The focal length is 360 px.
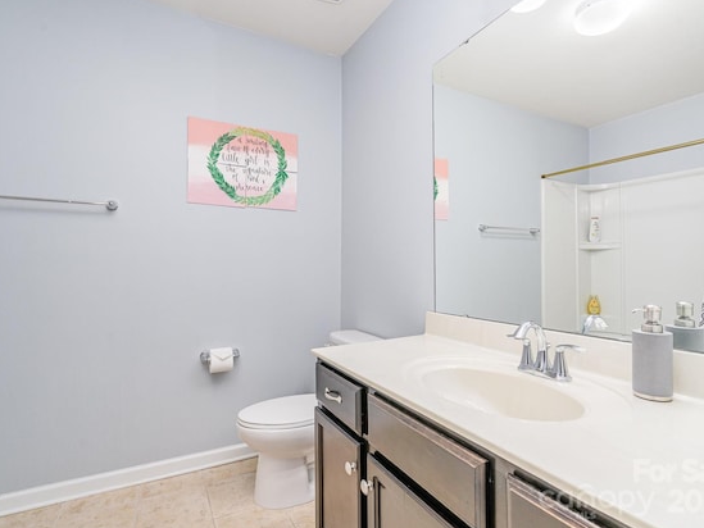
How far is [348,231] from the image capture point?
7.20ft

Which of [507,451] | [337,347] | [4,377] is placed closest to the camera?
[507,451]

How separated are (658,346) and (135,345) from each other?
201 cm

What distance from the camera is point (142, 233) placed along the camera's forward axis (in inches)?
71.0

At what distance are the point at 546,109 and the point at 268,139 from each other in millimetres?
1446

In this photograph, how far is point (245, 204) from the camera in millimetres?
2016

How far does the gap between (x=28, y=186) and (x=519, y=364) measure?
2.08 meters

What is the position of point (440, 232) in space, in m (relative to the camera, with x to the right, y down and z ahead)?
(0.37, -0.13, 1.49)

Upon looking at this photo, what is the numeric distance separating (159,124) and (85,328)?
1.05 meters

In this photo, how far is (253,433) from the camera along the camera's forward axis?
1.55m

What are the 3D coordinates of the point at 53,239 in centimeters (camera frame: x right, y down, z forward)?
(-134, -11, 164)

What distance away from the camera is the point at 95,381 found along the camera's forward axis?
1.72 m

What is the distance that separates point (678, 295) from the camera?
2.77 feet

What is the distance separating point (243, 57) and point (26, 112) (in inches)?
41.0

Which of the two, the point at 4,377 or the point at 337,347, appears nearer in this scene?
the point at 337,347

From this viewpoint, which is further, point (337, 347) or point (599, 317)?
point (337, 347)

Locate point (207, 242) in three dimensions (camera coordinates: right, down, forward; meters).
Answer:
(-0.77, -0.11, 1.93)

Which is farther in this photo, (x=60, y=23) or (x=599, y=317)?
(x=60, y=23)

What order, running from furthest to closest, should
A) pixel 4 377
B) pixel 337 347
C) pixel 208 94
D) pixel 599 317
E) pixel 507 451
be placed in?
pixel 208 94, pixel 4 377, pixel 337 347, pixel 599 317, pixel 507 451

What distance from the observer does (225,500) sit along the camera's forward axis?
1.66 meters

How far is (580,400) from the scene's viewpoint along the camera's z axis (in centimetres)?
79

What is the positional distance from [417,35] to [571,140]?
0.91 meters

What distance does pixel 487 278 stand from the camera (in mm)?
1339
